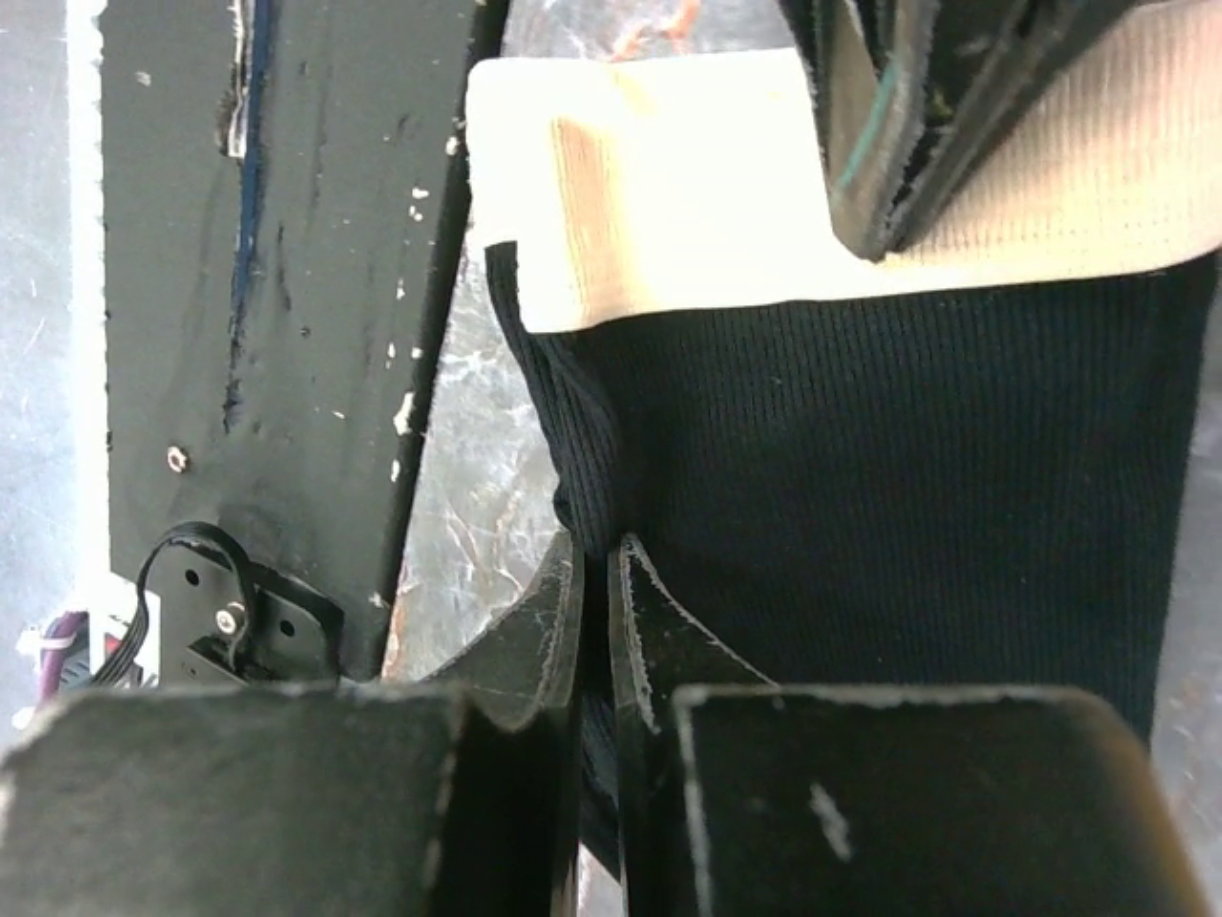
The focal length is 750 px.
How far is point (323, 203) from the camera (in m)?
0.197
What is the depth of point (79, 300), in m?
0.237
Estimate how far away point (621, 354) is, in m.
0.137
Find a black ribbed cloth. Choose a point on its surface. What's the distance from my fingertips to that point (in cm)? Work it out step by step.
Where the fingertips would meet: at (597, 565), depth ≈ 14.9 cm
Black ribbed cloth: at (923, 488), depth ≈ 13.7 cm
Forward = object depth − fingertip depth = 13.7 − 14.9 = -1.2 cm
Right of the fingertips ≈ 6.0 cm
Down from the fingertips ≈ -1.6 cm
Distance = √(forward² + right² + down²) = √((-1.2)² + 6.0² + (-1.6)²) = 6.3 cm
